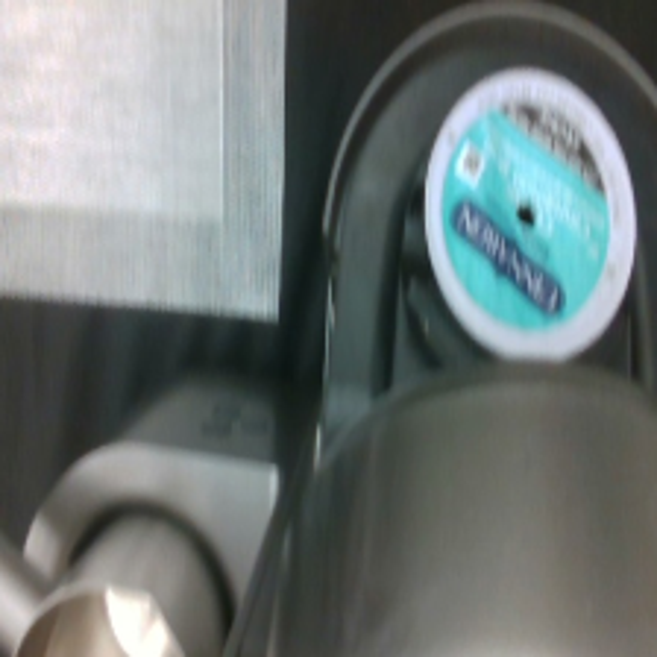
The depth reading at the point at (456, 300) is 0.176m.
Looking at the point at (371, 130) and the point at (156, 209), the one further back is the point at (156, 209).
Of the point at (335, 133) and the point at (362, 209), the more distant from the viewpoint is the point at (335, 133).
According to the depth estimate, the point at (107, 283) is 0.498m from the camera.
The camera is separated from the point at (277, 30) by 0.461m.
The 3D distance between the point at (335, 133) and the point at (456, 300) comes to 0.301m.
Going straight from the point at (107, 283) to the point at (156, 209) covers 0.050m.
